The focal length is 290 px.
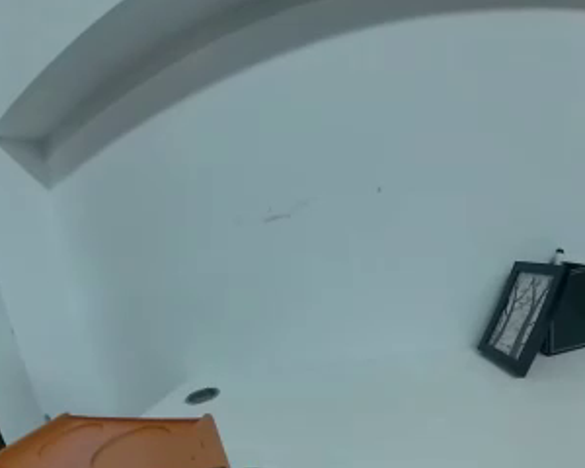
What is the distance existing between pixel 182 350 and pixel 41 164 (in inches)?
29.05

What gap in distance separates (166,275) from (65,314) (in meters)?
0.381

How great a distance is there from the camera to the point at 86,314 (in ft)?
2.276

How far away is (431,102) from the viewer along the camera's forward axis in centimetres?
54.5

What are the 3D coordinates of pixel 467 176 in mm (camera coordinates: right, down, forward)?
(311, -113, 526)

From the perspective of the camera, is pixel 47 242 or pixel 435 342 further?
pixel 47 242

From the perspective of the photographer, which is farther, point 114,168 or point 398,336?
point 114,168

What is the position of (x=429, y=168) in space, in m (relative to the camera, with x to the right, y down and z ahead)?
(0.245, -0.123, 0.540)

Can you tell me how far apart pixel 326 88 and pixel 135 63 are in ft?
1.594

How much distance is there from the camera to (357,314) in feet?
1.794

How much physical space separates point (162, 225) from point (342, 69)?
1.621 feet

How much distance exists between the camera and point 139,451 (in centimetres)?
20.7

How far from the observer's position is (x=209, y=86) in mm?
636

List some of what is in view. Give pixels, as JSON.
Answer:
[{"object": "stand", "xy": [574, 311]}]

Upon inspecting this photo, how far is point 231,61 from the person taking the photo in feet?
2.059

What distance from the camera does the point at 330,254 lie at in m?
0.565

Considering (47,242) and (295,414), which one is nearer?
(295,414)

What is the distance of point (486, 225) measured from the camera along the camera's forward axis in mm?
513
